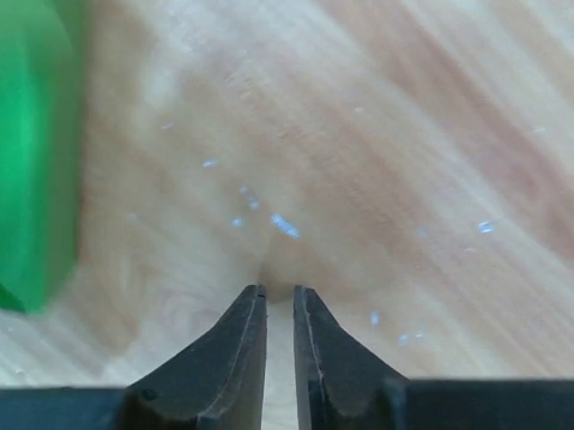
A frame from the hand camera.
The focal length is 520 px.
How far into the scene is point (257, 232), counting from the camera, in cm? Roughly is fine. 15 cm
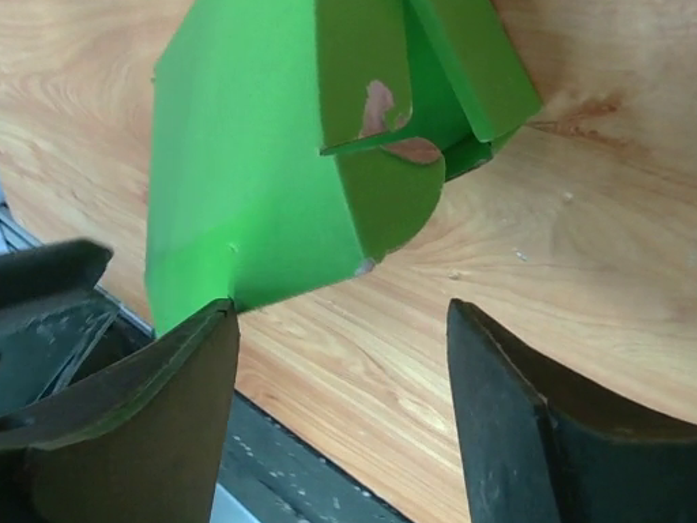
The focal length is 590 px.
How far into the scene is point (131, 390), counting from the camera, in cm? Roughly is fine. 9 cm
